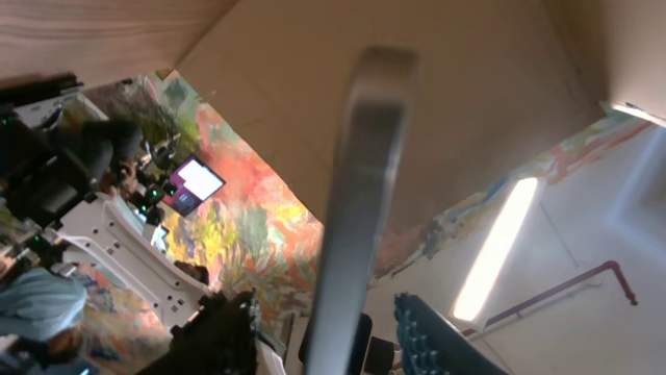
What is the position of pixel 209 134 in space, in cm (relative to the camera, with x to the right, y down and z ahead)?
(-85.0, -36.6, 230.9)

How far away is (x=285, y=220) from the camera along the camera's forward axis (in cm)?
273.8

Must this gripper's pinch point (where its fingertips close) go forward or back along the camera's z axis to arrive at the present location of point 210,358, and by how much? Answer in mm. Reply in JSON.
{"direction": "back", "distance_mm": 35}

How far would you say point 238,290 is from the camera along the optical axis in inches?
117.57

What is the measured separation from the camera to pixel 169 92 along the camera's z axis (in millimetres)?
2135

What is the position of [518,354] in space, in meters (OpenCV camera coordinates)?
(1.434, 1.287, 2.587)

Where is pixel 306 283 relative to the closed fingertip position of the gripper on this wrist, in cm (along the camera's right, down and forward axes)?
(-24.7, 83.7, 298.5)

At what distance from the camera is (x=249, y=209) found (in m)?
2.626

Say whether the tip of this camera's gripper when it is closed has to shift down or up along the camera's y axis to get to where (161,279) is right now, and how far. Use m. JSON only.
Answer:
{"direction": "down", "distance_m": 0.082}

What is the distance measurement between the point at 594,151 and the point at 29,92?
11.330ft

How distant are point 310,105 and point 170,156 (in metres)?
1.678

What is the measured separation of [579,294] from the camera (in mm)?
2555

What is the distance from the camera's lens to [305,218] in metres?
2.756

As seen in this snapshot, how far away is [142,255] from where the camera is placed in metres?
0.424

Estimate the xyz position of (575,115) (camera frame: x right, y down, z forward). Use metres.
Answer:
(0.618, -0.187, 0.851)

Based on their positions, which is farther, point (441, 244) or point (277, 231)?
point (441, 244)

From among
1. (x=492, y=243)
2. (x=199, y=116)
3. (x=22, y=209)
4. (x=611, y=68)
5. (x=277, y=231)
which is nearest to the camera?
(x=22, y=209)

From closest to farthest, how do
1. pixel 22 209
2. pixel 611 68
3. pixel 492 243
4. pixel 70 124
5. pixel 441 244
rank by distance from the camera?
pixel 22 209 → pixel 611 68 → pixel 70 124 → pixel 492 243 → pixel 441 244

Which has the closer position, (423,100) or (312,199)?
(423,100)

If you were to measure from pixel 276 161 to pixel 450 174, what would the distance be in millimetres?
487

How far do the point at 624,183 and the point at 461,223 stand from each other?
126.4 centimetres

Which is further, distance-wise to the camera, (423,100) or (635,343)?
(635,343)

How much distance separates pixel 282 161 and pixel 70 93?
53.3 cm

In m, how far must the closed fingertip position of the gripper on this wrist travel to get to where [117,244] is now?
0.420

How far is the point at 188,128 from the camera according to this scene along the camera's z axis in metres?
2.270

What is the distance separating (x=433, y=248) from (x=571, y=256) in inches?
41.39

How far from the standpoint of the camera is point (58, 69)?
464 mm
